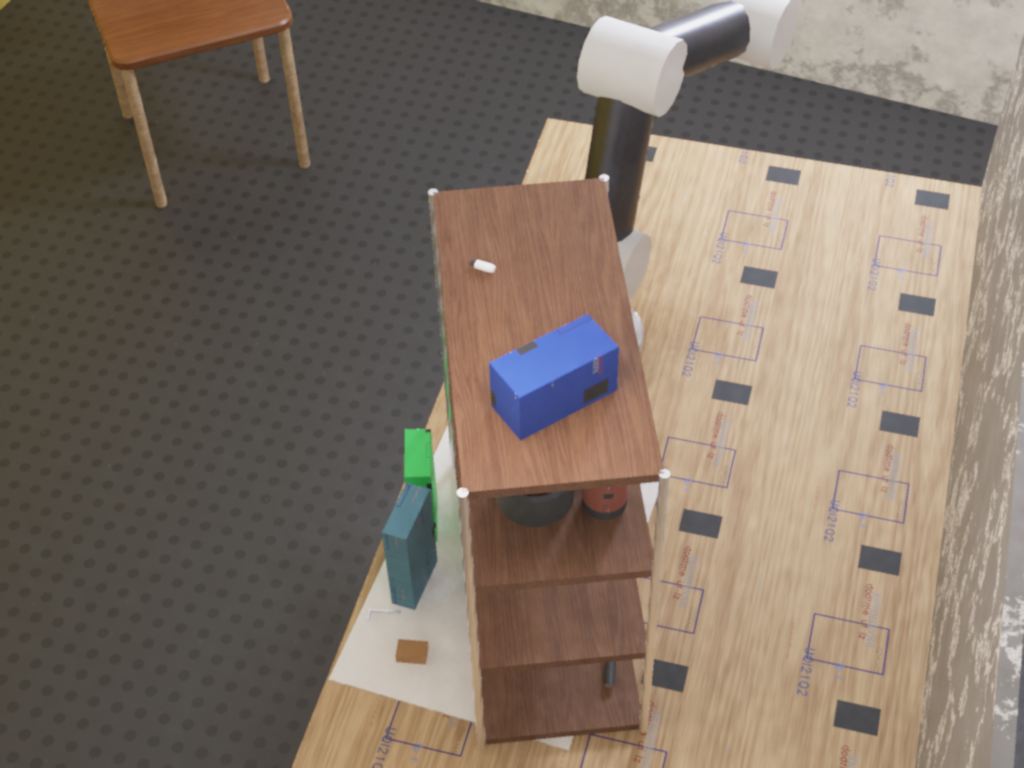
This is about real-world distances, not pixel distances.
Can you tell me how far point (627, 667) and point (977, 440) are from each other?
1.814ft

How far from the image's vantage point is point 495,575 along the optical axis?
1.813 meters

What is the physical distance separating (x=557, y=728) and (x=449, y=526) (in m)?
0.371

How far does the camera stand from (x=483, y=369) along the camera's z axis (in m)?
1.778

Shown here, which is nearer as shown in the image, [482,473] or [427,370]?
[482,473]

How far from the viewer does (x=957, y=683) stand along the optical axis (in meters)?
1.780

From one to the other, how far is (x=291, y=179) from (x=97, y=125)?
1.924 ft

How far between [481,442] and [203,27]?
91.71 inches

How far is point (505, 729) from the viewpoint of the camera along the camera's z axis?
2.086 m

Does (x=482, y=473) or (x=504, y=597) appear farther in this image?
(x=504, y=597)

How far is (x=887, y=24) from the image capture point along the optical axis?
406.2 centimetres

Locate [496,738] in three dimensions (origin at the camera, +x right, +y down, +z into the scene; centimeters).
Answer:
(-2.0, 46.6, 207.8)

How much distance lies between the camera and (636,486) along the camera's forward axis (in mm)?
1892

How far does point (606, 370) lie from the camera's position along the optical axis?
5.624ft

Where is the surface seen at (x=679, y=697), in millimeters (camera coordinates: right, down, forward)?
(226, 422, 2130)

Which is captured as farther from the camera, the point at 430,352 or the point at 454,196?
the point at 430,352

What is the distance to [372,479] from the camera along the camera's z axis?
3430mm
